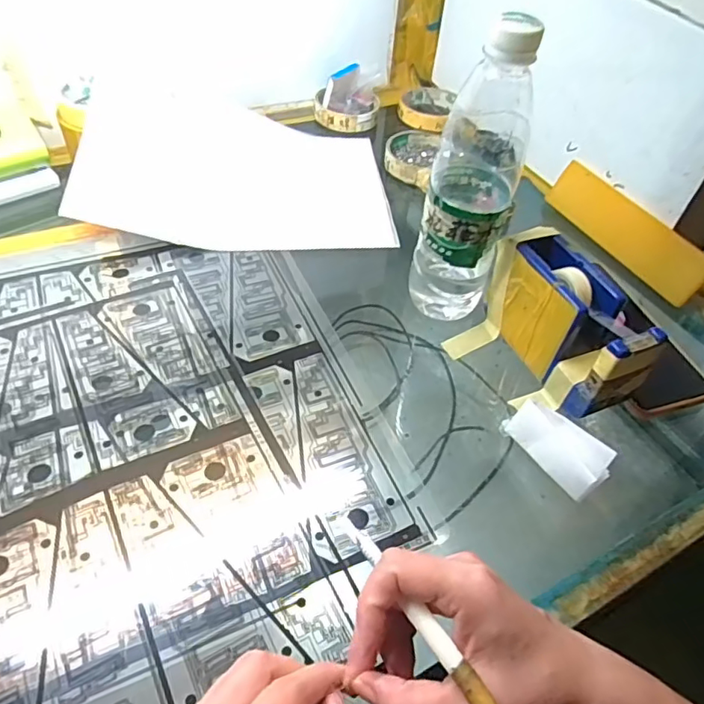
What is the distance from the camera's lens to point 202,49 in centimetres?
65.2

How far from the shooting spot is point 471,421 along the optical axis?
0.611 m

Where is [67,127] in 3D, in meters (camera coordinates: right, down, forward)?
(-0.289, -0.228, 0.558)

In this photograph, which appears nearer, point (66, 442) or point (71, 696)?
point (71, 696)

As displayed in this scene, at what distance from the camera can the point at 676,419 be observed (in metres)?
0.621

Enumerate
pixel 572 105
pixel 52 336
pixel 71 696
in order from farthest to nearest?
pixel 572 105, pixel 52 336, pixel 71 696

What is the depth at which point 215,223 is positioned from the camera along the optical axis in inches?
20.91

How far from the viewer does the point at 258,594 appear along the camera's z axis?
1.026 ft

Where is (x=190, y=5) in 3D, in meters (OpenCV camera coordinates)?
(-0.184, -0.395, 0.622)

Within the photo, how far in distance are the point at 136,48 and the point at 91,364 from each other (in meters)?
0.413

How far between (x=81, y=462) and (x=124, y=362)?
0.282 feet

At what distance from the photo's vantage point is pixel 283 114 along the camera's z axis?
72.2cm

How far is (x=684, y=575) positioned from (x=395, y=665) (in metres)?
1.522

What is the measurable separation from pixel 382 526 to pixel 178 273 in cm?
28.8

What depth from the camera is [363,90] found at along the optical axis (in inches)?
27.94

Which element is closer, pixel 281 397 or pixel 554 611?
pixel 554 611

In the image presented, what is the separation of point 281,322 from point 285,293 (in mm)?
35

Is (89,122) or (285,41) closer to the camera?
(89,122)

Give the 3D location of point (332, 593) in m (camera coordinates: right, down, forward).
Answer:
(-0.011, 0.138, 0.315)

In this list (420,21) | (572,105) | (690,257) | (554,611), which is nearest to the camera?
(554,611)

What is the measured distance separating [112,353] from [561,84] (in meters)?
0.527

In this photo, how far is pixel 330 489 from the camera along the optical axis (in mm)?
358

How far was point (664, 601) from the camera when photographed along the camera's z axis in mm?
1501
